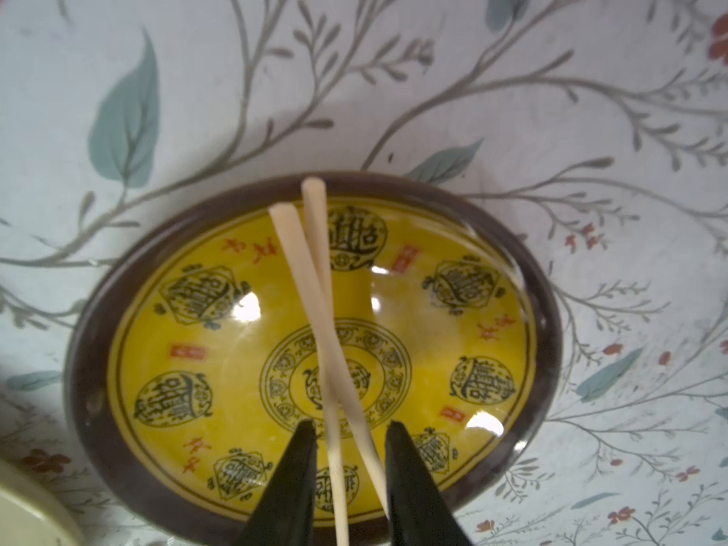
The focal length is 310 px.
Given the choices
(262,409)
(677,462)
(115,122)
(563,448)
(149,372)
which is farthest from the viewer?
(677,462)

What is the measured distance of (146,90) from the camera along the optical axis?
0.224 feet

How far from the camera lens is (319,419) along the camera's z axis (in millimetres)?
120

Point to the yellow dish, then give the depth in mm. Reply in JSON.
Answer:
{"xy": [78, 359], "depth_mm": 74}

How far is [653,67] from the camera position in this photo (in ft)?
0.29

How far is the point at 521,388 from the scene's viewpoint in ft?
0.38

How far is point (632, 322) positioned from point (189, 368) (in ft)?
0.56

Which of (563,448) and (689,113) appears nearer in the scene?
(689,113)

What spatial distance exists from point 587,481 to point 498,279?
6.64 inches

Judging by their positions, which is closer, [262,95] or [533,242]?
[262,95]

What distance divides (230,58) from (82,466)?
14.6 centimetres

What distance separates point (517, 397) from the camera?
0.12 metres

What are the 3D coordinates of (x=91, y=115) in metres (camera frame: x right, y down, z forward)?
(-0.065, -0.035, 0.069)

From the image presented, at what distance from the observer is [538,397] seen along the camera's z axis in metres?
0.12

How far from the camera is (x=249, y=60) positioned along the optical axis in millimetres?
69

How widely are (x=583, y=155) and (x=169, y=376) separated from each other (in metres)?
0.14

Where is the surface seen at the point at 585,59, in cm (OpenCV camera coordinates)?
(5.9, -5.3, 8.3)

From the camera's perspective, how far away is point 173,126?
72 mm
